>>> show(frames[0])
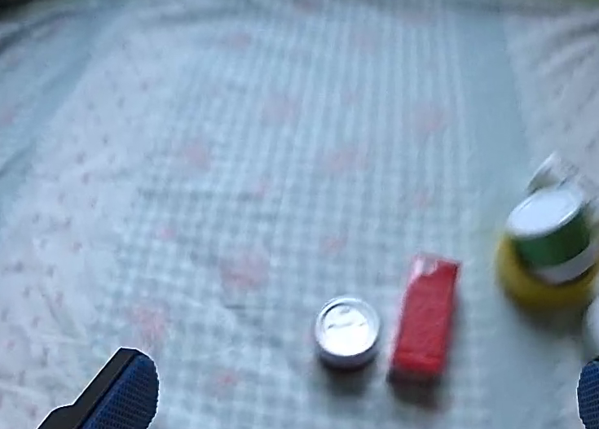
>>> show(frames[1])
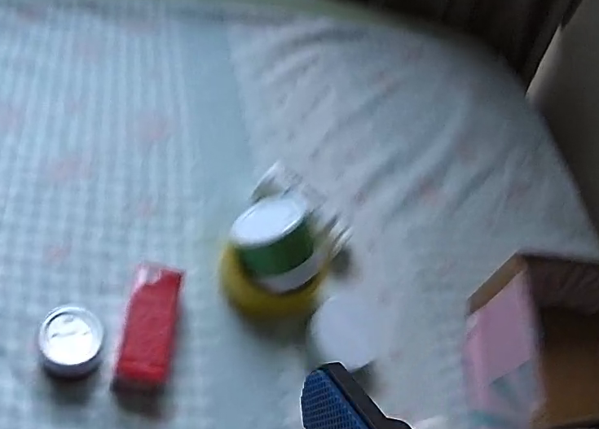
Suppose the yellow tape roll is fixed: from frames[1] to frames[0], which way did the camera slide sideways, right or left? left
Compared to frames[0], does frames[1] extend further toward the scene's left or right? right
